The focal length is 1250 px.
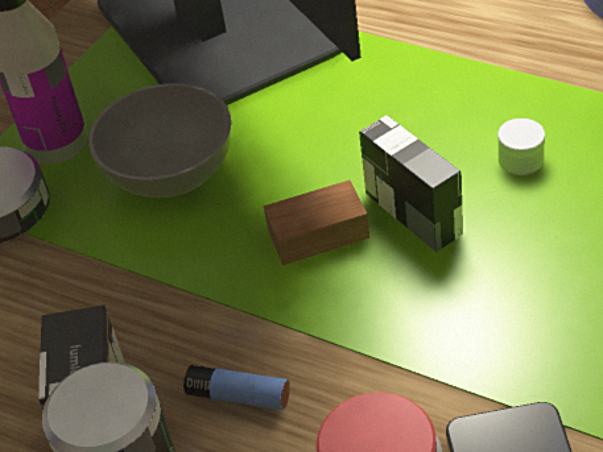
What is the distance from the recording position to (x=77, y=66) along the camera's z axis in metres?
1.144

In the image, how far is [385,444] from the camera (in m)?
0.717

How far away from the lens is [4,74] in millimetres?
991

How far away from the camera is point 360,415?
2.404 feet

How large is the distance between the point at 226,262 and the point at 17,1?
25.4 centimetres

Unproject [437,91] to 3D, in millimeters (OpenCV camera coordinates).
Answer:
(117, -116, 1065)

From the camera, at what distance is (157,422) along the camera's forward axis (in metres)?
0.731

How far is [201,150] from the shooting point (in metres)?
1.039

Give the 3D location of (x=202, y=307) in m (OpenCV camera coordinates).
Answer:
(-0.073, 0.060, 0.930)

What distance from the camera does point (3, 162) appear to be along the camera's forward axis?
101.0 cm

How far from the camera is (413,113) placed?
1.049m

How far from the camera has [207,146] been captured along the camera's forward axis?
40.77 inches

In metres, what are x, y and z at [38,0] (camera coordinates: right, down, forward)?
(-0.518, -0.446, 2.485)
